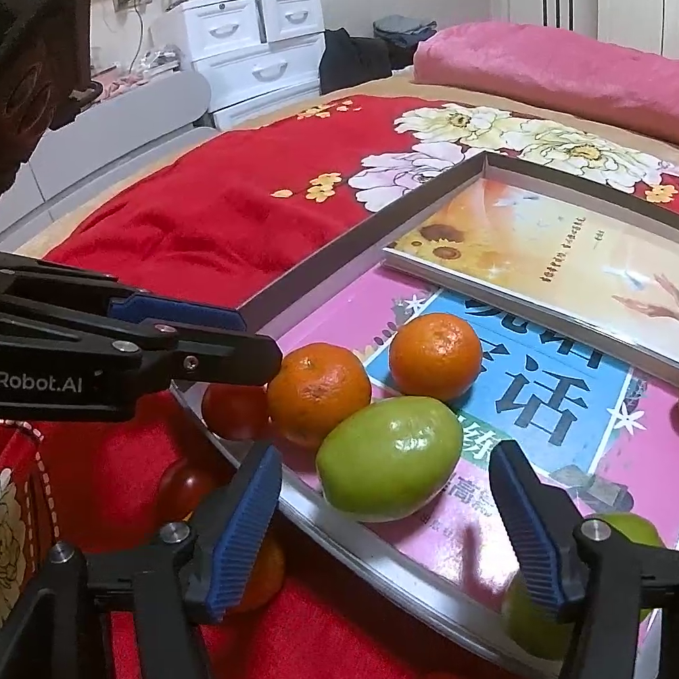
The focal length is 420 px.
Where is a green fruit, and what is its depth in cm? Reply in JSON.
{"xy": [387, 460], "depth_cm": 12.4}
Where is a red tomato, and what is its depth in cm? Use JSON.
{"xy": [232, 412], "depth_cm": 15.2}
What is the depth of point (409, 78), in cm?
78.0
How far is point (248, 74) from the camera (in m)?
1.15
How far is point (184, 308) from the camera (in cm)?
15.7
